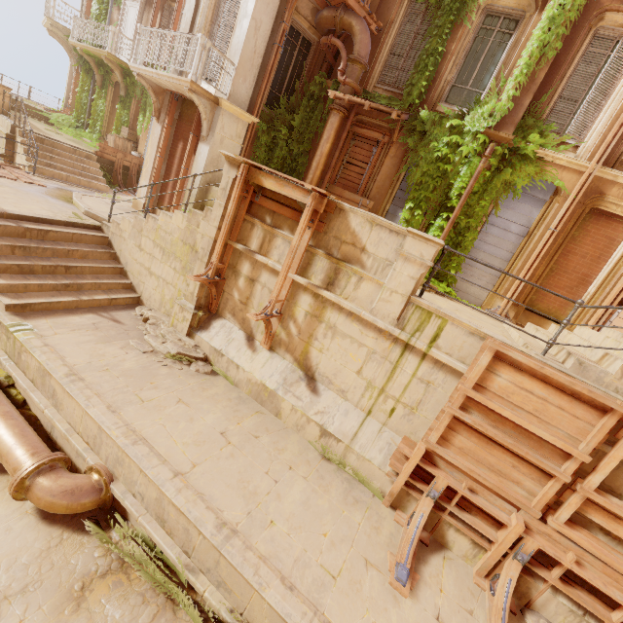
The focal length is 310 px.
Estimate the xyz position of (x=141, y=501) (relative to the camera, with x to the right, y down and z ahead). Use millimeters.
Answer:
(-2535, 2840, 4648)

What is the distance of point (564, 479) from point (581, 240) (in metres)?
7.64

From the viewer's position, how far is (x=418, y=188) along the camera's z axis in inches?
385

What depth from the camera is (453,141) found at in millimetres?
9273

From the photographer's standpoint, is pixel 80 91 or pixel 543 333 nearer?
pixel 543 333

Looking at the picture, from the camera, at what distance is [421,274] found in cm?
548

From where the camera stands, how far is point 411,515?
5477mm

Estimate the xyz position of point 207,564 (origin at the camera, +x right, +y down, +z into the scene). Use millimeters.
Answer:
(-1373, 3345, 4125)

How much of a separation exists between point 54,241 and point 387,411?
9.11m

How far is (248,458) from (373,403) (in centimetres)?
254

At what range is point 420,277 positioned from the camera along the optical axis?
550 centimetres

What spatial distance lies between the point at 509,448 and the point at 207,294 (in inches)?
266

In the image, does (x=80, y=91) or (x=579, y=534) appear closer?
(x=579, y=534)

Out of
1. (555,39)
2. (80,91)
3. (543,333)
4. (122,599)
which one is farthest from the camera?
(80,91)

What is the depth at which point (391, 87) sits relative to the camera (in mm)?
10344

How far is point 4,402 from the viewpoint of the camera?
533cm

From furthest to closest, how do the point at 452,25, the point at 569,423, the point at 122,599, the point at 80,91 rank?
the point at 80,91, the point at 452,25, the point at 569,423, the point at 122,599

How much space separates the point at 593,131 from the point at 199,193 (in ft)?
38.2

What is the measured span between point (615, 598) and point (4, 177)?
16.9 m

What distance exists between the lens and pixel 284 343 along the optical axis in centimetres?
693

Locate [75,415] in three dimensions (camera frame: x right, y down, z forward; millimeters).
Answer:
(-3973, 1745, 5242)

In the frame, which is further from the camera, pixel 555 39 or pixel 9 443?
pixel 555 39

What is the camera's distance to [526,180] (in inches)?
355
